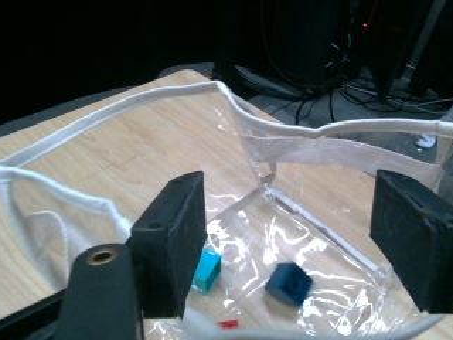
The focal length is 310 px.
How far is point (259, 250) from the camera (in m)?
0.35
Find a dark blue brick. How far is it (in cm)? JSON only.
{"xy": [289, 282], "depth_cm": 30.1}
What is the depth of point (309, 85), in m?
1.64
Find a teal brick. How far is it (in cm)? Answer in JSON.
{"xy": [205, 271], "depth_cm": 29.4}
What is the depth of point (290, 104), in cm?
171.1
